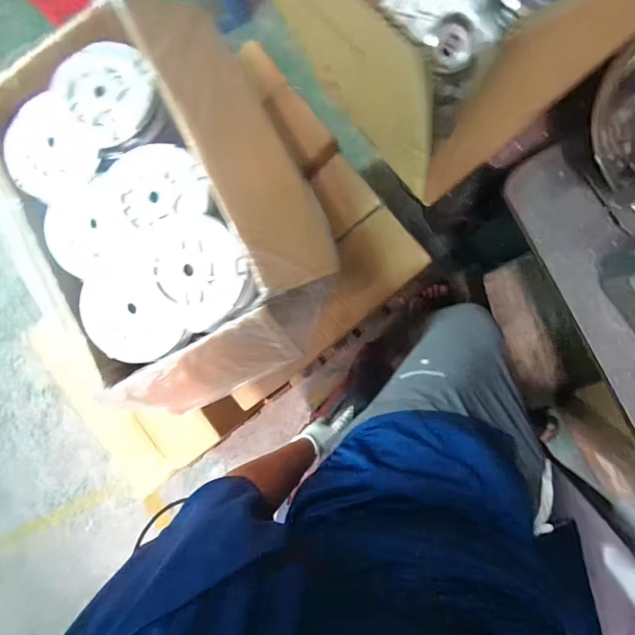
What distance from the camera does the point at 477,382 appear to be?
18.96 inches

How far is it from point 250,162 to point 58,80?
0.868 ft

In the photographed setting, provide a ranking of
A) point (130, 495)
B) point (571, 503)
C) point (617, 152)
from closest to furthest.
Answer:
1. point (617, 152)
2. point (571, 503)
3. point (130, 495)

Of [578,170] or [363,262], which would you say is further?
[363,262]

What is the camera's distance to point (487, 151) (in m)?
0.495

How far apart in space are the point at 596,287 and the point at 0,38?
224.7 centimetres

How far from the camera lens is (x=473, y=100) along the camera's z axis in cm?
47.3

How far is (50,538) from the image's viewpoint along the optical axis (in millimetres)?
1471

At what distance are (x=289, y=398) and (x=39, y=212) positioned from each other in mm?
957

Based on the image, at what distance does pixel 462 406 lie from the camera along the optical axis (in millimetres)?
453

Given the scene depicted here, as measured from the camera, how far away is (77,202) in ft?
1.515

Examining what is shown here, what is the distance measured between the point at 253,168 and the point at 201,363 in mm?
263

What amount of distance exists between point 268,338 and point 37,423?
1511mm

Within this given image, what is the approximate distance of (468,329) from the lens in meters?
0.505

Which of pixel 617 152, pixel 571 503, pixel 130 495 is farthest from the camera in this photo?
pixel 130 495

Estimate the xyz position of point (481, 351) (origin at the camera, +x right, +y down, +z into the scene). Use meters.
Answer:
(0.234, 0.048, 0.501)

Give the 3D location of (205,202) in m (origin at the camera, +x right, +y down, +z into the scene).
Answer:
(-0.142, -0.146, 0.443)

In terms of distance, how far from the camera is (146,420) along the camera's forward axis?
66.4 cm

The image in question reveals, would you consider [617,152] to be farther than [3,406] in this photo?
No

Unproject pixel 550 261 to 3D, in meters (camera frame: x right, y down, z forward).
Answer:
(0.307, -0.073, 0.462)

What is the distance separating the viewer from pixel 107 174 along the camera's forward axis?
0.456 meters

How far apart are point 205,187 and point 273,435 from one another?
1.032 metres

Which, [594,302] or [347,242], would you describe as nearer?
[594,302]
